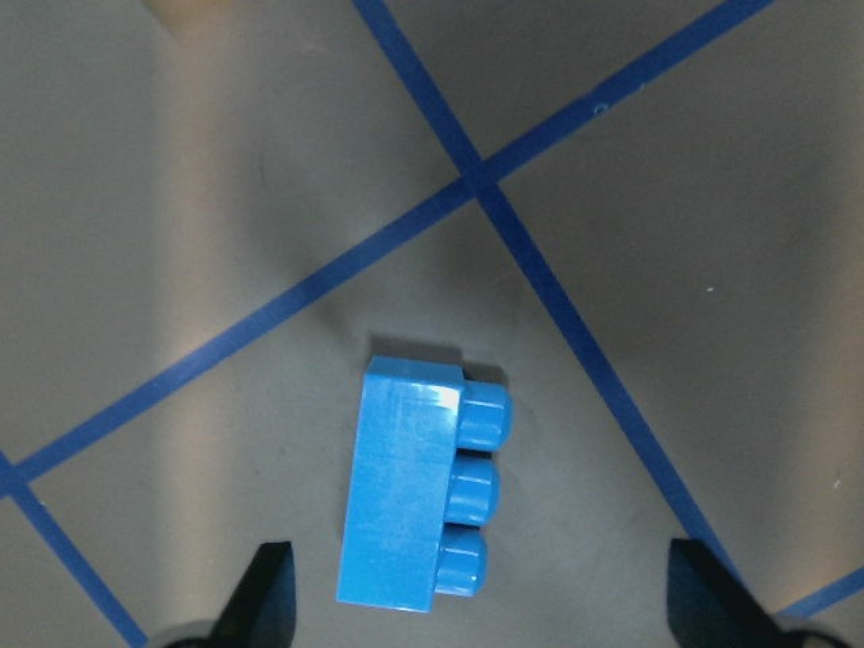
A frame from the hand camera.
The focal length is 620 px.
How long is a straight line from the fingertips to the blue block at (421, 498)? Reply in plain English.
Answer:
I'd put it at 7.8 cm.
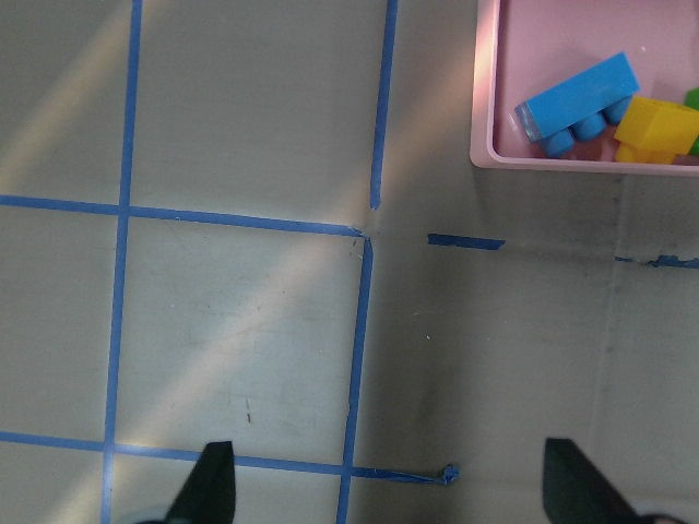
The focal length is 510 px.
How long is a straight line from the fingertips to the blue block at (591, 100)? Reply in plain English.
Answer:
I'd put it at 40.4 cm.
